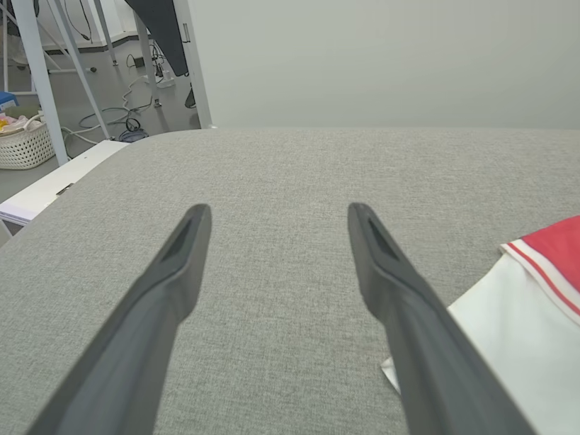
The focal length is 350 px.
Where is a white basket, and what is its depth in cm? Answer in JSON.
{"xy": [18, 151], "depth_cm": 119.4}
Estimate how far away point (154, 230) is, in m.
0.303
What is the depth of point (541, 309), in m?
0.196
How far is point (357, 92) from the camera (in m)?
0.653
